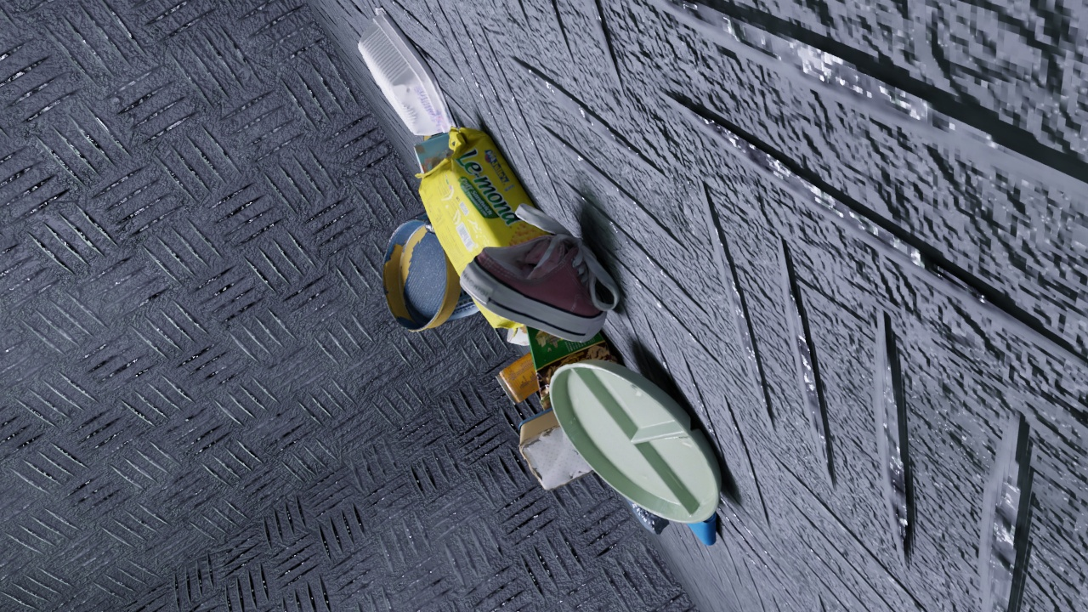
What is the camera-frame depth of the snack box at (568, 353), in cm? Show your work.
Edges: (532, 361), (618, 361)
Actual span across the line of sight: about 11.4 cm
Apparent span = 618 - 532 = 86 px
Focal length: about 780 px
Distance = focal length * actual span / apparent span = 780 * 11.4 / 86 = 103.4 cm
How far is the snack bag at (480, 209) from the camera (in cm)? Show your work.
Edges: (452, 127), (505, 246)
Actual span across the line of sight: about 15.9 cm
Apparent span = sqrt((505 - 452)^2 + (246 - 127)^2) = 130 px
Distance = focal length * actual span / apparent span = 780 * 15.9 / 130 = 95.4 cm
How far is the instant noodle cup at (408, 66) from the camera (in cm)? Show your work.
Edges: (372, 17), (448, 132)
Actual span across the line of sight: about 19.2 cm
Apparent span = sqrt((448 - 372)^2 + (132 - 17)^2) = 138 px
Distance = focal length * actual span / apparent span = 780 * 19.2 / 138 = 108.5 cm
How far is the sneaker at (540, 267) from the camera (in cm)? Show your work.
Edges: (484, 247), (593, 336)
Actual span across the line of sight: about 13.6 cm
Apparent span = sqrt((593 - 484)^2 + (336 - 247)^2) = 141 px
Distance = focal length * actual span / apparent span = 780 * 13.6 / 141 = 75.2 cm
